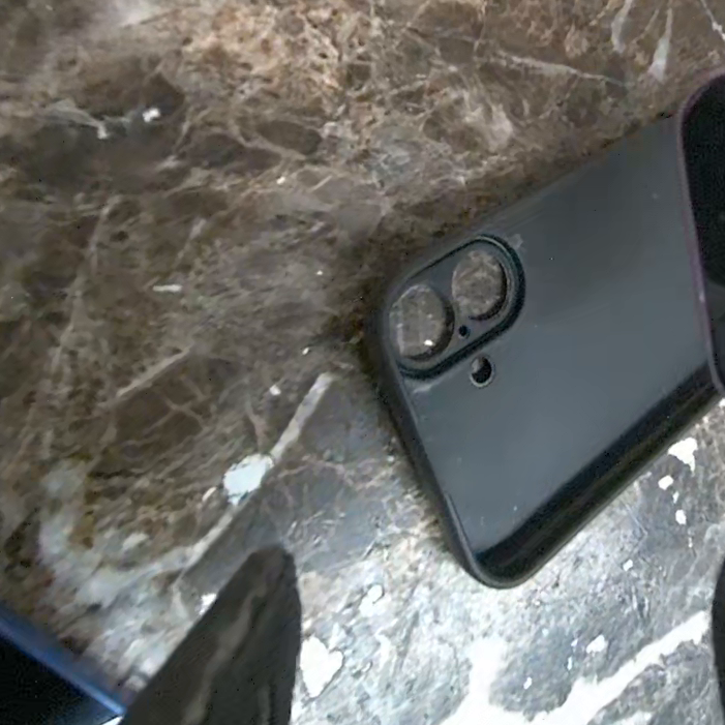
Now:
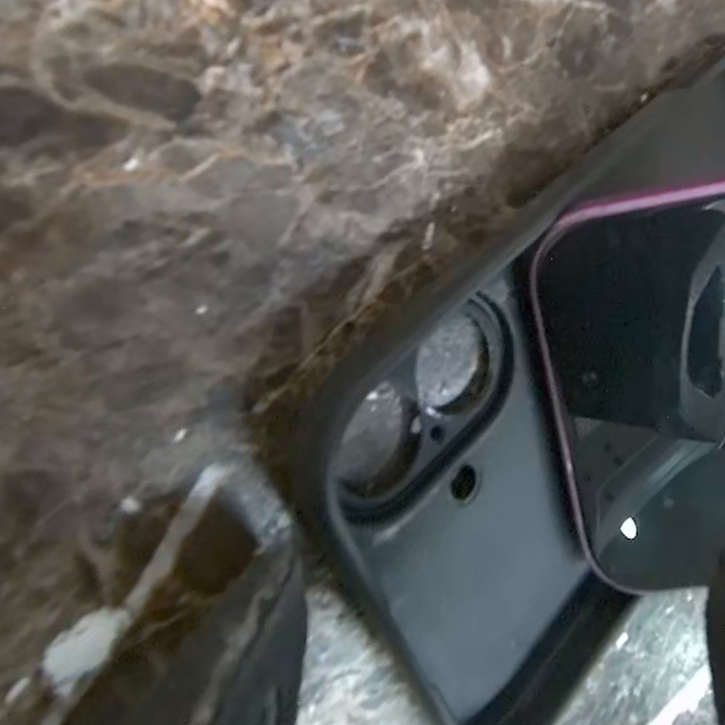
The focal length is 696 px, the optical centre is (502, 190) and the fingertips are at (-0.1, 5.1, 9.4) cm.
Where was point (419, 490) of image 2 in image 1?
[449, 365]
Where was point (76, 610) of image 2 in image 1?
[242, 451]
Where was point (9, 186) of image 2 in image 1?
[215, 190]
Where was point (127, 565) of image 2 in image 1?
[272, 428]
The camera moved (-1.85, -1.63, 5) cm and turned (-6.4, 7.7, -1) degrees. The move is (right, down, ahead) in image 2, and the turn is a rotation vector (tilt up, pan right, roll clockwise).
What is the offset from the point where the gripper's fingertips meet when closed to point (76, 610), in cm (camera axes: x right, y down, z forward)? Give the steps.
Match in image 1: (242, 451)
Lens distortion: small
Without the rotation = (242, 451) rotated by (6.4, -7.7, 1) degrees = (137, 373)
Disparity in y = 373 - 610 = -237 px
Pixels from centre = 373 - 190 = 183 px
Depth = (focal length · move down - pixels from centre · move ahead) / disparity = (696 · (-1.63) - 183 · 5) / (-237) = (-1134.48 - 915) / (-237) = -2049.48 / (-237) = 8.6 cm
Right of the camera ≈ -5.3 cm
Down from the camera ≈ 4.9 cm
Offset = (right, down, depth) - fingertips = (-5.3, 4.9, 8.6) - (-0.1, 5.1, 9.4) = (-5.2, -0.2, -0.8) cm
Would the fingertips close on that exact spot? no
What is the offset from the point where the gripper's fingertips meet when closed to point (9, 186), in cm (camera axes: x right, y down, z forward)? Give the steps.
Match in image 1: (215, 190)
Lens distortion: small
Without the rotation = (215, 190) rotated by (6.4, -7.7, 1) degrees = (97, 103)
Disparity in x = 97 - 9 = 88 px
Pixels from centre = 97 - 502 = -405 px
Depth = (focal length · move right - pixels from centre · move ahead) / disparity = (696 · (-1.85) - (-405) · 5) / 88 = (-1287.6 - (-2025)) / 88 = 737.4 / 88 = 8.4 cm
Right of the camera = (x - centre x) · depth / focal length = (9 - 502) · 8.4 / 696 = -6.0 cm
Down from the camera = (y - centre y) · depth / focal length = (186 - 190) · 8.4 / 696 = 0.0 cm
Offset = (right, down, depth) - fingertips = (-6.0, 0.0, 8.4) - (-0.1, 5.1, 9.4) = (-5.9, -5.1, -1.0) cm
Would the fingertips close on that exact spot? no
